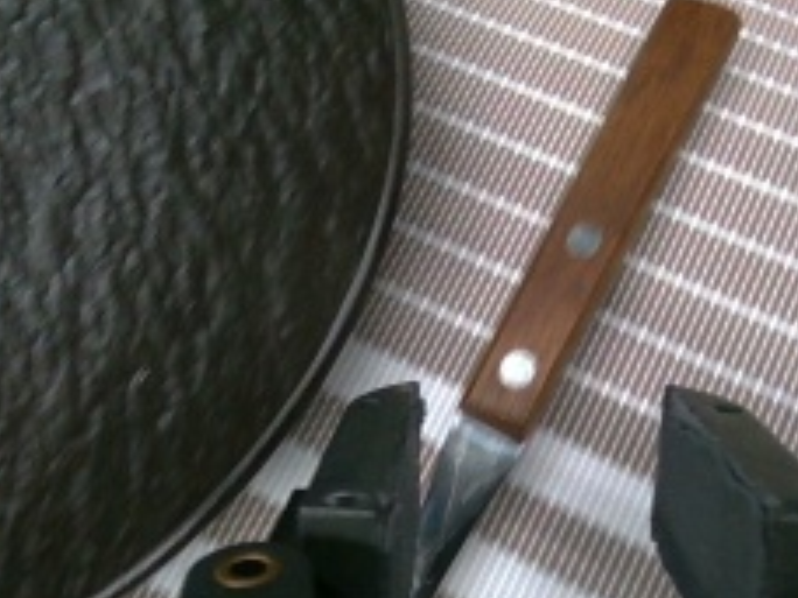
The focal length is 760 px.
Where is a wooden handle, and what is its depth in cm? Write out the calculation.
Position in the image: (593, 236)
Endpoints: (567, 196), (639, 233)
Span in pixels = sqrt((639 - 567)^2 + (233 - 196)^2) = 81 px
Real span ≈ 1.5 cm
Depth = focal length * real span / span in pixels = 760 * 1.5 / 81 = 14.1 cm
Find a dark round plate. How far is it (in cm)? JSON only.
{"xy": [64, 162], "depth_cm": 15.3}
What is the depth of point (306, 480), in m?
0.142
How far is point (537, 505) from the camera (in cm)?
13.9
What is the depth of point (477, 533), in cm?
13.8
